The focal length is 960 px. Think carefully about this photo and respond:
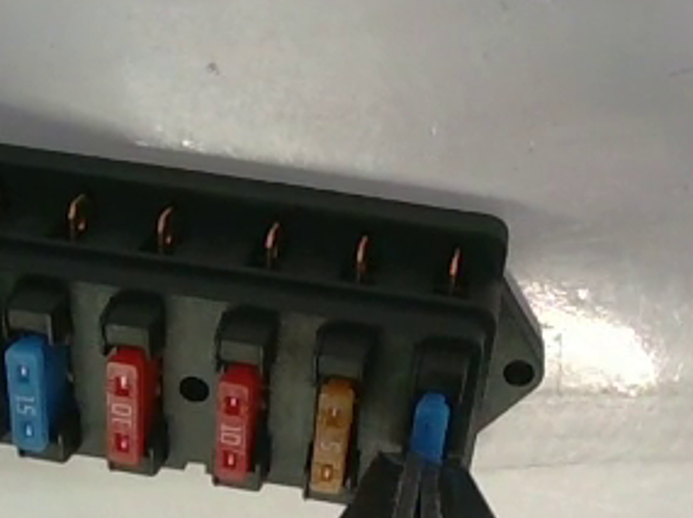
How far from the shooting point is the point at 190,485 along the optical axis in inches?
8.06

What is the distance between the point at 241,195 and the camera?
16.2 centimetres

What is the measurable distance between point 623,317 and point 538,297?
0.053 ft

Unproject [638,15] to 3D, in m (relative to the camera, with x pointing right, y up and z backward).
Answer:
(0.045, 0.037, -0.148)

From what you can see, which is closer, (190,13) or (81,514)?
(190,13)

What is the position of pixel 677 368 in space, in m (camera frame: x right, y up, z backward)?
(0.062, -0.020, -0.173)

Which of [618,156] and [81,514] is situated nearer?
[618,156]

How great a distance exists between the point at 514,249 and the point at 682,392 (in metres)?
0.04

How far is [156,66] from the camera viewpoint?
165 millimetres

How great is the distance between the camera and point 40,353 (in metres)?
0.15

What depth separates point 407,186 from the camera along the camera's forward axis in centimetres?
16.7

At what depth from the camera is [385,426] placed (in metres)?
0.15

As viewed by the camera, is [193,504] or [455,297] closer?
[455,297]

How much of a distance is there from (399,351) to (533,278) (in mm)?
34

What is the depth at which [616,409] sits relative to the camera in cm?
17.9

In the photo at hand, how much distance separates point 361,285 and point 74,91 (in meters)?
0.06

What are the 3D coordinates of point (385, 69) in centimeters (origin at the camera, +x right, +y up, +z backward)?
(0.7, 3.0, -15.9)

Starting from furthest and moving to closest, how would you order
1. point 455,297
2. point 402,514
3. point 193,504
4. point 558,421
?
point 193,504 > point 558,421 > point 455,297 > point 402,514

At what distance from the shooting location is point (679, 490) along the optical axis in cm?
18.5

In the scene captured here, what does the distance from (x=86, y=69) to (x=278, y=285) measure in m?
0.05

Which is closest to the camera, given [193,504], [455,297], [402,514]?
[402,514]

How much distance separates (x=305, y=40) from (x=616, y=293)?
69mm

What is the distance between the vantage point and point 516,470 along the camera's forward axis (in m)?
0.19
